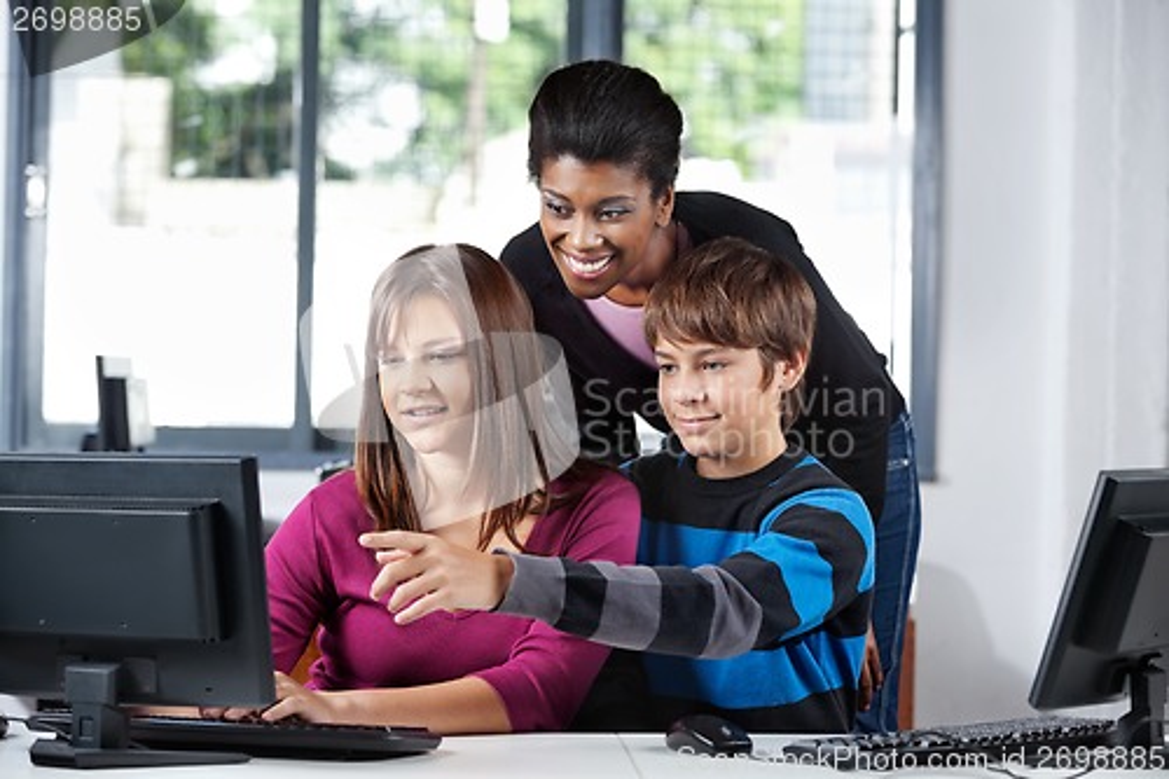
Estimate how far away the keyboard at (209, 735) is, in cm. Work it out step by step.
Opposite edges: (28, 727), (439, 745)
Physical size ≈ 37.7 cm
Apparent size = √((439 − 28)² + (745 − 727)²) = 411 px
Focal length ≈ 3030 px
Depth = focal length × physical size ÷ apparent size = 3030 × 37.7 ÷ 411 = 277.9 cm
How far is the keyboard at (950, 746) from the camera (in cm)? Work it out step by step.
Opposite edges: (782, 746), (1117, 740)
Physical size ≈ 31.4 cm
Apparent size = √((1117 − 782)² + (746 − 740)²) = 335 px
Depth = focal length × physical size ÷ apparent size = 3030 × 31.4 ÷ 335 = 284.0 cm
